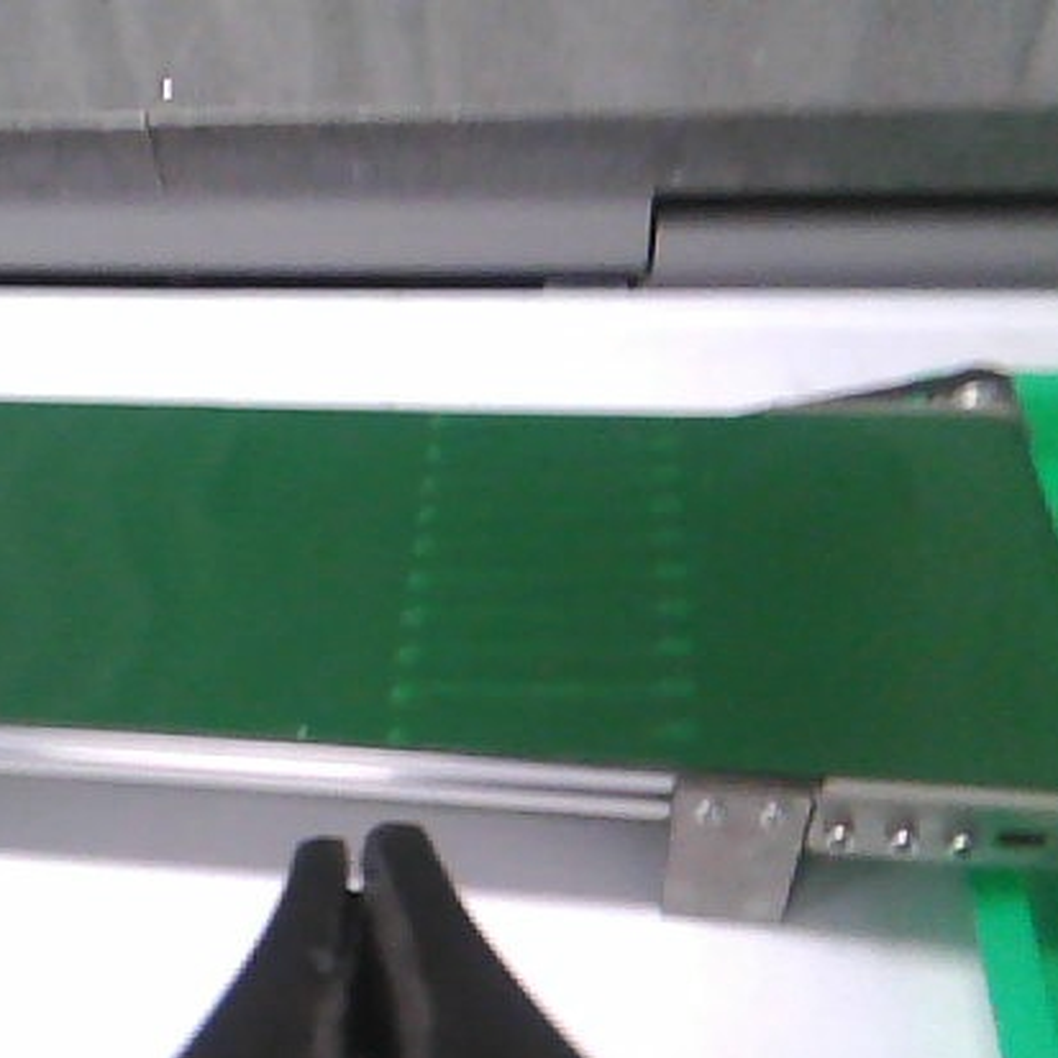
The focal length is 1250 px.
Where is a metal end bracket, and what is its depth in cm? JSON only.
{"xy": [739, 844], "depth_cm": 32.4}
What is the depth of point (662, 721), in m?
0.325
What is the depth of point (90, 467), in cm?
41.4
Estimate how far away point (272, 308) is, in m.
0.585
